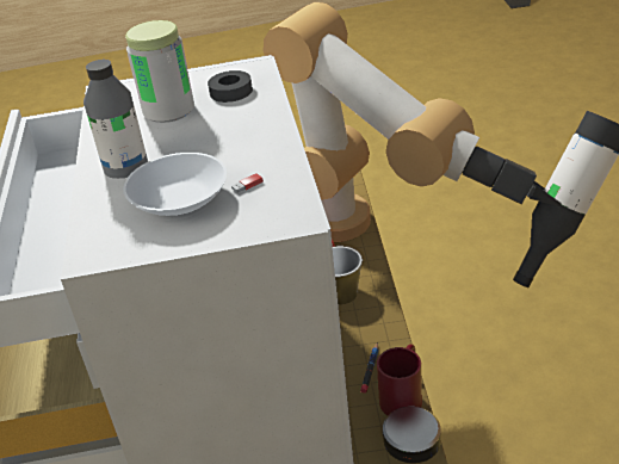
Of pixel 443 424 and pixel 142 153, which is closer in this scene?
pixel 142 153

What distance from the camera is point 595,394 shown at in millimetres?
2116

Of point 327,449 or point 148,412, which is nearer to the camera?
point 148,412

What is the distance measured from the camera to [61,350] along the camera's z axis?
115.1 cm

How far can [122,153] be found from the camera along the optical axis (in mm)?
973

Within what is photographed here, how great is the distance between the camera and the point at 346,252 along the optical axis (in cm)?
147.6

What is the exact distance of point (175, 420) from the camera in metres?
0.994

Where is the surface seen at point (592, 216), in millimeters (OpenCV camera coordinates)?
(951, -52, 2723)

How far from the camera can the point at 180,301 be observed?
884 mm

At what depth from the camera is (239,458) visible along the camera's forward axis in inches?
41.58

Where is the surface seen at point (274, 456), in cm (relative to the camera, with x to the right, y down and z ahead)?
(-4.6, 30.0, 106.5)

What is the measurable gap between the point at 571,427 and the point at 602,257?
2.333 ft

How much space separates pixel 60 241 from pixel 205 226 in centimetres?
26.7

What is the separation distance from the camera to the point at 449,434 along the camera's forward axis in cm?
205.2

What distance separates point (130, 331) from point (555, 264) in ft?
6.283

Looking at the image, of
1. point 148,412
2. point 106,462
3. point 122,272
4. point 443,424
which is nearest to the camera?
point 122,272

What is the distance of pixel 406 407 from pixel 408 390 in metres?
0.029
